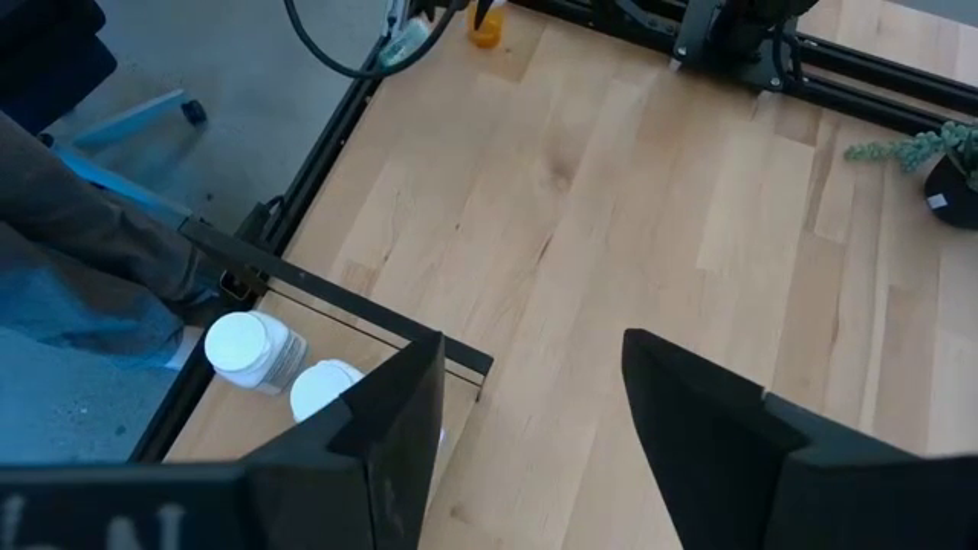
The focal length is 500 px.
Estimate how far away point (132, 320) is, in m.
1.018
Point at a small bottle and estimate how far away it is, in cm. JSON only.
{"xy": [486, 35], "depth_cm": 56.3}
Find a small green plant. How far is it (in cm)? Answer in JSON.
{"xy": [955, 142], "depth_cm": 48.3}
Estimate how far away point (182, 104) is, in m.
1.418
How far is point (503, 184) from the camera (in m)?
0.516
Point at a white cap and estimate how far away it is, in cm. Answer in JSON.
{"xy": [236, 342], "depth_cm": 32.2}
